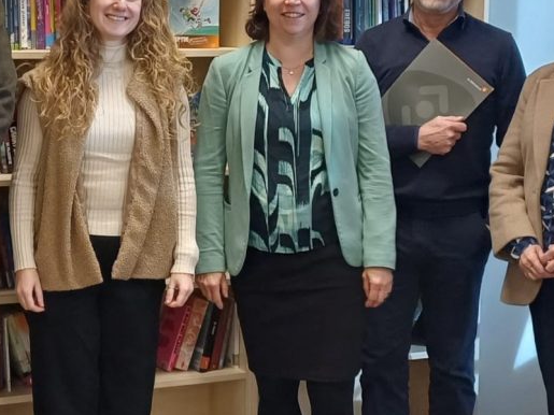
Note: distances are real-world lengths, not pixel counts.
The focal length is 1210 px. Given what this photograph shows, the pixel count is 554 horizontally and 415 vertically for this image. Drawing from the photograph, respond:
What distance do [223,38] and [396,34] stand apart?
25.1 inches

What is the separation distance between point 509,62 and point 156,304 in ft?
3.67

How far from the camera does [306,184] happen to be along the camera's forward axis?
296cm

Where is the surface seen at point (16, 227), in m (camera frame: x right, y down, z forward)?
(-0.63, 0.05, 2.91)

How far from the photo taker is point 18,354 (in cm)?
335

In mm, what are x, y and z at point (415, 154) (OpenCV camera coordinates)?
(357, -137, 3133)

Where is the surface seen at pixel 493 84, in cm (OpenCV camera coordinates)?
(56, -32, 315)

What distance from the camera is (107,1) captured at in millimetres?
2851

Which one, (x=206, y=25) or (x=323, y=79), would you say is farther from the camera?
(x=206, y=25)

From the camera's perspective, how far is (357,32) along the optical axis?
3.70 m

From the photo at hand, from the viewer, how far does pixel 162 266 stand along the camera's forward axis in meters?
2.94

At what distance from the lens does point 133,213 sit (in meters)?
2.90

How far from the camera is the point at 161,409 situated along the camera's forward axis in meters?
3.80

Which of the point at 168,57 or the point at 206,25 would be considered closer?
the point at 168,57

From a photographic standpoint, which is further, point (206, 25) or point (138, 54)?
point (206, 25)

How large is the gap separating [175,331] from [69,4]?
41.2 inches

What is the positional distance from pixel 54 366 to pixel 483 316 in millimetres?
1780

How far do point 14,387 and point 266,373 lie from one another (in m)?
0.77

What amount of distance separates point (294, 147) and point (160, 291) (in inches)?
19.2

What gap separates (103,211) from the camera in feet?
9.56

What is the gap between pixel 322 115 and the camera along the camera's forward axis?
116 inches
